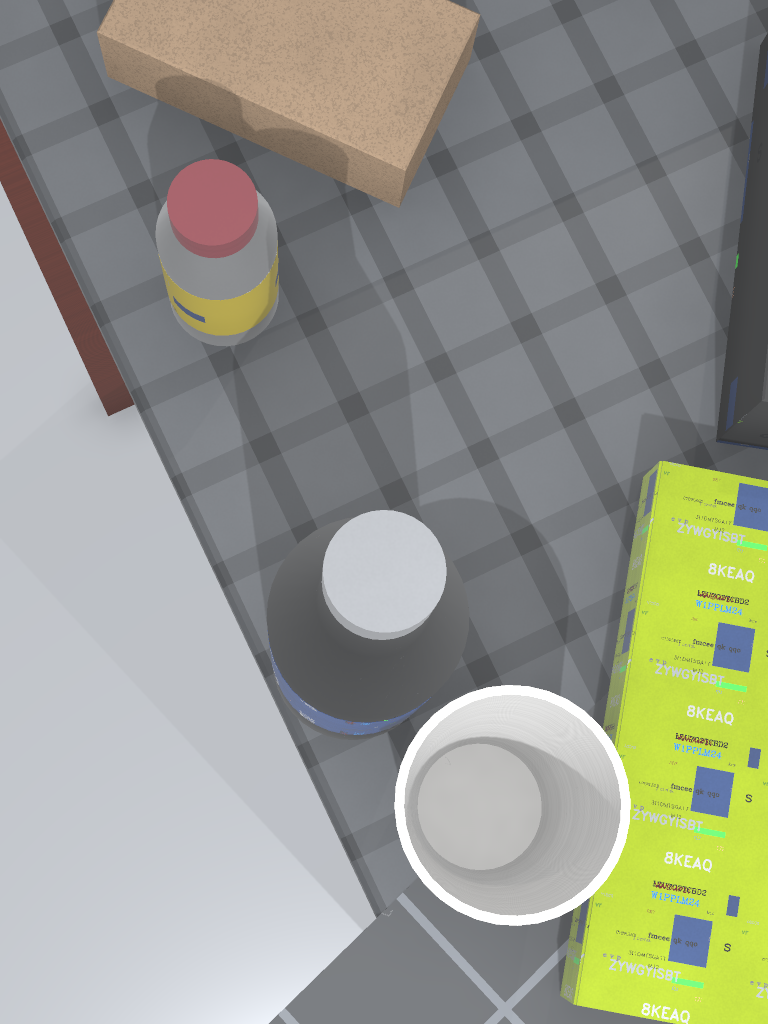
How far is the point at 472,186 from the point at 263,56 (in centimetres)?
9.8

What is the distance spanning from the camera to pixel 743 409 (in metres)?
0.624

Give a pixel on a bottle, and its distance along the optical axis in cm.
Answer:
(365, 624), 41.2 cm

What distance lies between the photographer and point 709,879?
1.976 ft

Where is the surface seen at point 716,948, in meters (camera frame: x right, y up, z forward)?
(0.116, -0.152, 0.598)

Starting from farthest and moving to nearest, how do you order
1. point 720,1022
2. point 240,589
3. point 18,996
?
point 18,996, point 240,589, point 720,1022

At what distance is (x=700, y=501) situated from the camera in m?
0.626

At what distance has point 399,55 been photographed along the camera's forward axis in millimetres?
642

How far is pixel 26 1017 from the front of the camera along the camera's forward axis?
56.24 inches

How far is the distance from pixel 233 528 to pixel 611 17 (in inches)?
10.17

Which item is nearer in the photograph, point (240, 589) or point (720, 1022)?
point (720, 1022)

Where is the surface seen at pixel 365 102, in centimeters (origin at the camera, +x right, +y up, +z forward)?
(-0.7, 15.2, 63.8)

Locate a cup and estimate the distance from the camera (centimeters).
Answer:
(512, 805), 63.1 centimeters

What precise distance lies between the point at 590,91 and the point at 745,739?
0.265m

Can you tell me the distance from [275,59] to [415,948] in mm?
332

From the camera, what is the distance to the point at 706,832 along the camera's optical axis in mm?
605

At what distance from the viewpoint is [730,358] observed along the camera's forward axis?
0.659 metres

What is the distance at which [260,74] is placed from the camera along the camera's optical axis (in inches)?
25.10

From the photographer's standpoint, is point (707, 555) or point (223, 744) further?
point (223, 744)
